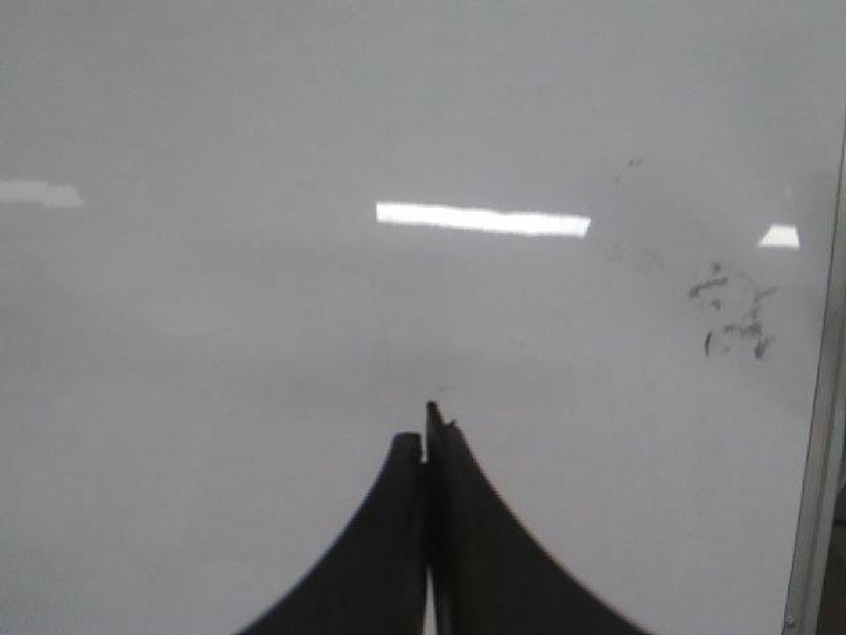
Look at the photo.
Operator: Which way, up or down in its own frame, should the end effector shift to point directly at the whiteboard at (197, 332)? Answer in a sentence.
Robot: For pointing at the whiteboard at (197, 332), the required vertical shift in the gripper's frame is down.
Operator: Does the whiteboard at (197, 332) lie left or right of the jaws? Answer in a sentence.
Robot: The whiteboard at (197, 332) is positioned to the gripper's left.
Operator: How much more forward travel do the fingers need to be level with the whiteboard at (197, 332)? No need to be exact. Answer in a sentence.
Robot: Depth-wise, along the approach, the whiteboard at (197, 332) lies in front of the fingers by 27 centimetres.
